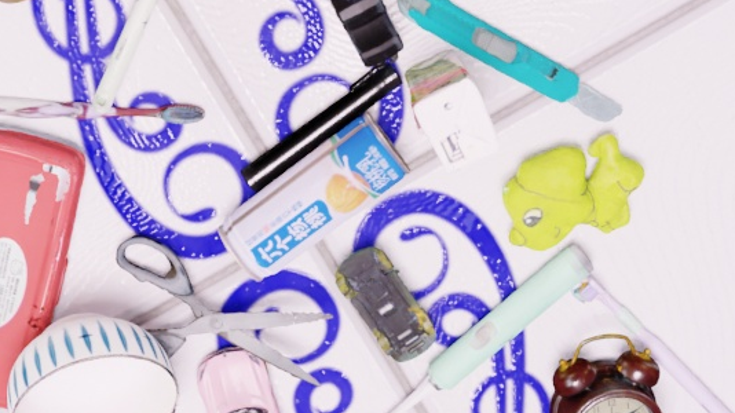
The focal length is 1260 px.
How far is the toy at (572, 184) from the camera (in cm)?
91.2
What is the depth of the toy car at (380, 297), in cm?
92.4
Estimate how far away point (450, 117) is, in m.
0.820
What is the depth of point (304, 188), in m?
0.862
